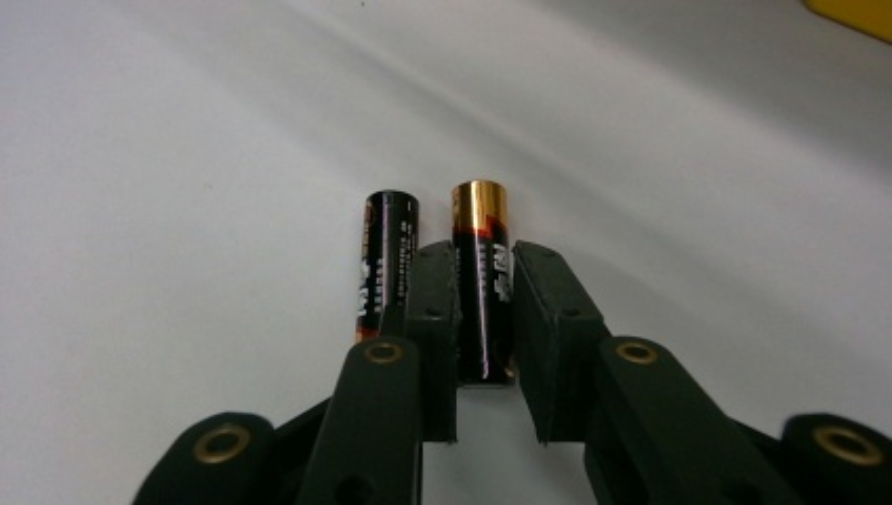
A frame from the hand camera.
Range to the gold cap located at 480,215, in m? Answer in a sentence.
From the lens, the gold cap located at 480,215 is about 0.097 meters away.
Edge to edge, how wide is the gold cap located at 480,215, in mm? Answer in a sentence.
The estimated width of the gold cap located at 480,215 is 11 millimeters.
